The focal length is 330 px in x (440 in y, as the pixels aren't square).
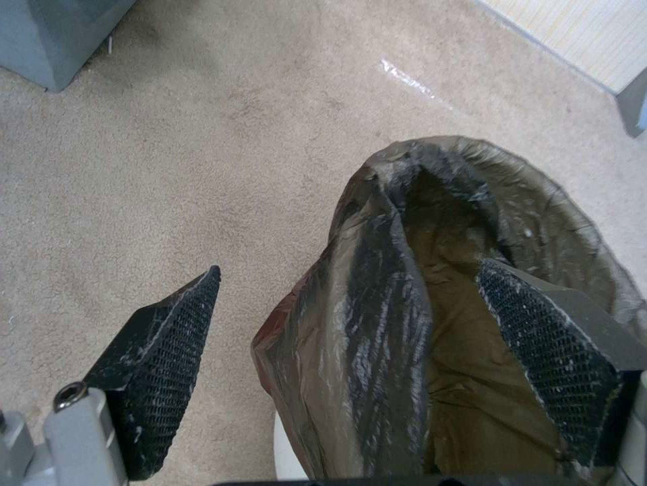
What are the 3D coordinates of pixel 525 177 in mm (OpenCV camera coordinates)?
(147, -38, 237)

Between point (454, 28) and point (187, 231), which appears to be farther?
point (454, 28)

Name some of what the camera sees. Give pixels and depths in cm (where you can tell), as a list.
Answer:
- bin liner (377, 289)
- wall (579, 34): 97.3 cm

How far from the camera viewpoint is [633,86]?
38.47 inches

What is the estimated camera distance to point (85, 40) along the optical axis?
1.384 ft

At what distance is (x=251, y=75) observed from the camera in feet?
1.745

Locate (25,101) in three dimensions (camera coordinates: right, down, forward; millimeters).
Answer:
(-359, -133, 396)

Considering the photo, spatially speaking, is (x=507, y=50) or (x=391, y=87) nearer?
(x=391, y=87)

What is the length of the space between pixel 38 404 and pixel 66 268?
0.343 ft

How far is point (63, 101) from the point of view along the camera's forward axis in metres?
0.411

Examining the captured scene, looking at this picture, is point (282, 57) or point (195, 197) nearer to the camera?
point (195, 197)

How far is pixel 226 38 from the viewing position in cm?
54.0

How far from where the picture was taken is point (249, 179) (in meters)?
0.466

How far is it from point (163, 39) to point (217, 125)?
139mm

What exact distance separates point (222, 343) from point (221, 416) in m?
0.059

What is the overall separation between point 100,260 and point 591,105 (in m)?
1.181

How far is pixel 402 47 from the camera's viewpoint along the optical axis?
27.49 inches

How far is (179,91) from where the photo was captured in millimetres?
475
